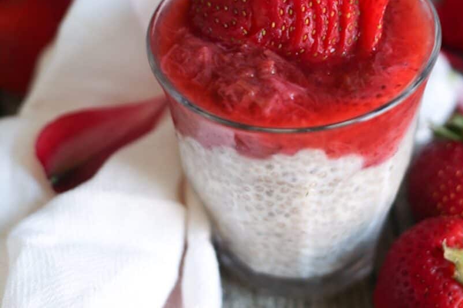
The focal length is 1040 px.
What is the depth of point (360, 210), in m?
0.293
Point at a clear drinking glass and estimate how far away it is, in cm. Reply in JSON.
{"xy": [297, 176], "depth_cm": 27.0}
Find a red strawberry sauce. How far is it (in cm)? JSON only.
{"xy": [300, 81], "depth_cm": 26.3}
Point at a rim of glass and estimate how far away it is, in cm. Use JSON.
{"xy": [299, 130], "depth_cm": 25.2}
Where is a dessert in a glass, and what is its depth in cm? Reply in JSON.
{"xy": [295, 102], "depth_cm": 25.8}
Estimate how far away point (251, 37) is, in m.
0.270
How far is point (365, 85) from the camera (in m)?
0.262
